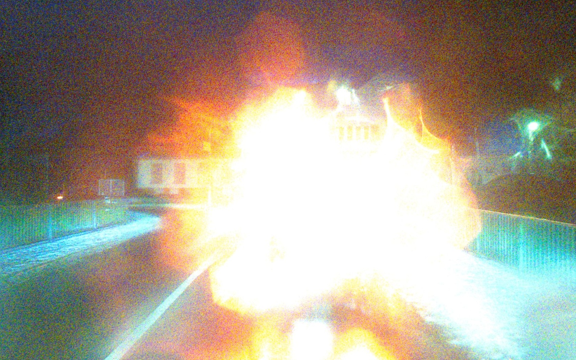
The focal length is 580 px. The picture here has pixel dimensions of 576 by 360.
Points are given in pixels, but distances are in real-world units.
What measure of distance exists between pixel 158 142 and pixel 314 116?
2520 centimetres

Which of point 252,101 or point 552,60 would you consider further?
point 252,101

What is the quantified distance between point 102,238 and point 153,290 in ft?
26.1

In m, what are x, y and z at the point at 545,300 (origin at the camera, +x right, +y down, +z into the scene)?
(3.25, 1.45, 7.28)

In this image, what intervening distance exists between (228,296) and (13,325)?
2.69 metres

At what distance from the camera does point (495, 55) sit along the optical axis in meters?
14.2

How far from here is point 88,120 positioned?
71.0m

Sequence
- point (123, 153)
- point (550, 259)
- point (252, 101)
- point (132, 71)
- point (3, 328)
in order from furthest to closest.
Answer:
point (132, 71) > point (123, 153) > point (252, 101) > point (550, 259) > point (3, 328)

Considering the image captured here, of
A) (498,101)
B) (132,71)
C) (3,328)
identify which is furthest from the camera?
(132,71)

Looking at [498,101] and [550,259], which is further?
[498,101]

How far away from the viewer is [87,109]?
7053cm

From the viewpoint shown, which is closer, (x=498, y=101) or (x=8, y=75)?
(x=498, y=101)

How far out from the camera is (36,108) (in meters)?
68.1

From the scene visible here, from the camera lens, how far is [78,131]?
2736 inches

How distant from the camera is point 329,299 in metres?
7.87

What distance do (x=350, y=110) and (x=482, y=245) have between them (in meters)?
42.5

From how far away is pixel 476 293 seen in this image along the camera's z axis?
7.66 meters

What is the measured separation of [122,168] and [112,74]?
61.6 ft

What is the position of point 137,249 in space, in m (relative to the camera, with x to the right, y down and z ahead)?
(-3.66, 1.62, 14.27)

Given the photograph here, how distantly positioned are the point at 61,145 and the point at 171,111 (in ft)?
45.5

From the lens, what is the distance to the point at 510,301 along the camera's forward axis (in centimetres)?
720

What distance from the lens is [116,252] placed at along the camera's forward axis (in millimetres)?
13870

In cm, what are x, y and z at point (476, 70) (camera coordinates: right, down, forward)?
(468, -259, 1437)
